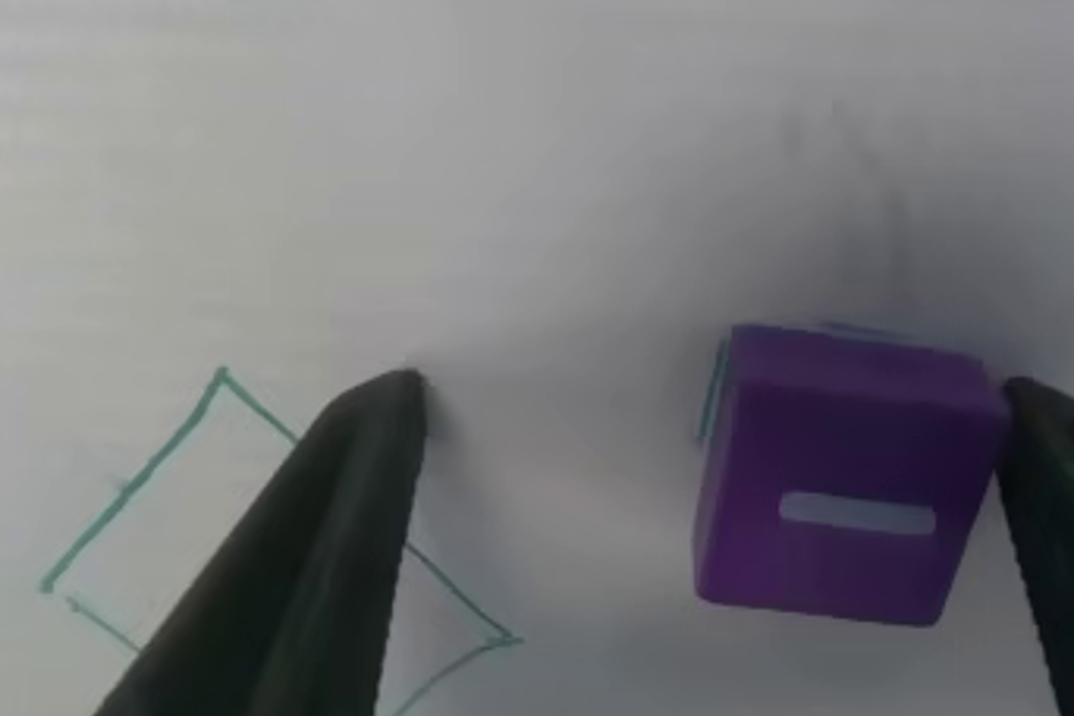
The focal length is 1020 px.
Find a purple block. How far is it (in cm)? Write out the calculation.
Position in the image: (858, 434)
Opposite edges: (708, 460), (982, 495)
Apparent size = √((982 − 708)² + (495 − 460)²) = 276 px
True size ≈ 3.0 cm
Depth = focal length × true size ÷ apparent size = 1020 × 3.0 ÷ 276 = 11.1 cm
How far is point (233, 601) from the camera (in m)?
0.090
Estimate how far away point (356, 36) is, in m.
0.105
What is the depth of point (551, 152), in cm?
11.0
